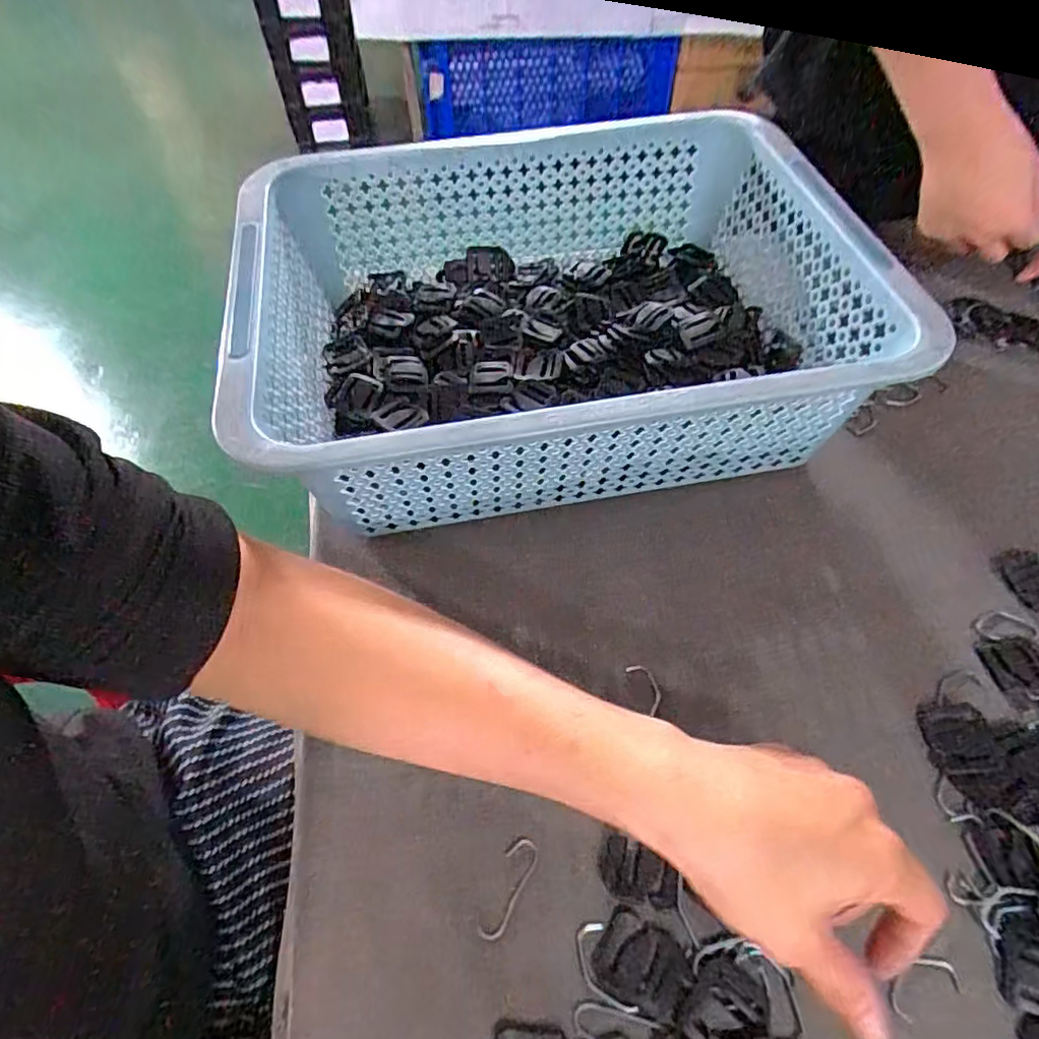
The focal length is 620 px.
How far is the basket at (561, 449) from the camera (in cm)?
43.2
